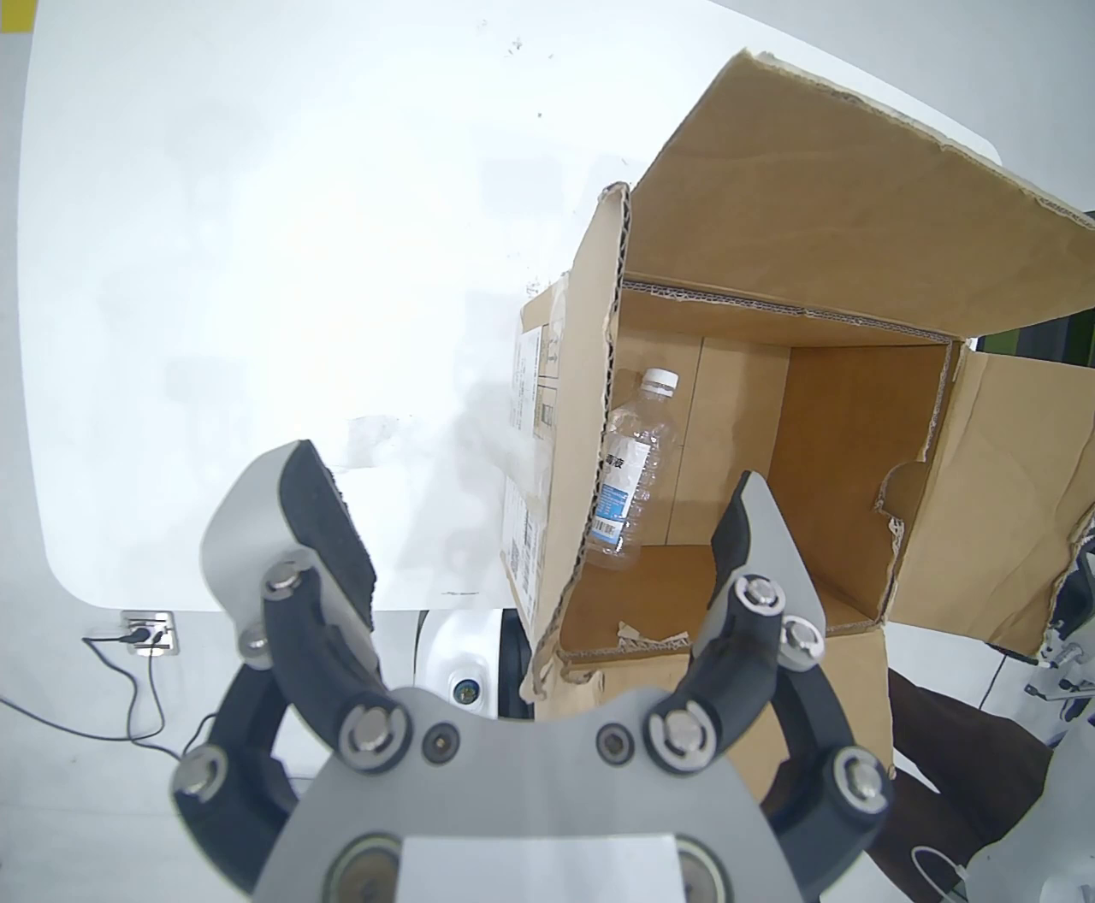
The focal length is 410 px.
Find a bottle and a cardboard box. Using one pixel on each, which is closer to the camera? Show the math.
Bottle: pixel (640, 431), depth ≈ 35.1 cm
Cardboard box: pixel (807, 252), depth ≈ 18.0 cm
Depths: 18.0 < 35.1
Closer: cardboard box
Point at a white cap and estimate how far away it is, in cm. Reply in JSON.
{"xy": [659, 380], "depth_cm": 35.3}
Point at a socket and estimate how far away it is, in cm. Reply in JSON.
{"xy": [157, 622], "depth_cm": 92.9}
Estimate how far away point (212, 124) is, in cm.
28.0
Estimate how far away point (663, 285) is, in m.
0.219
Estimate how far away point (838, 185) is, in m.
0.134
